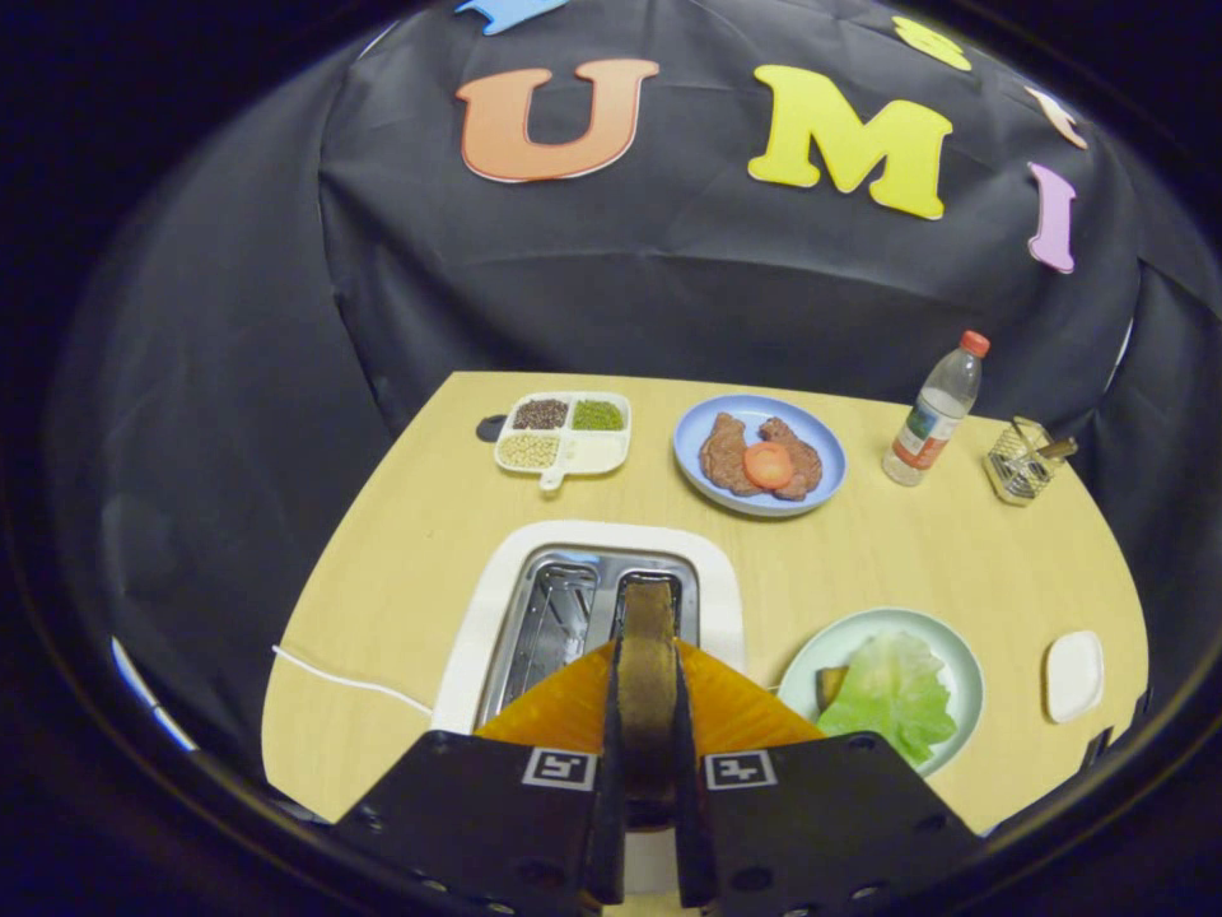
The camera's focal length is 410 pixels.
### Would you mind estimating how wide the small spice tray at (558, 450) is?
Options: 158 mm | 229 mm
158 mm

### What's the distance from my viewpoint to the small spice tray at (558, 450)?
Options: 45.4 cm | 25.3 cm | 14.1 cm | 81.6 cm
45.4 cm

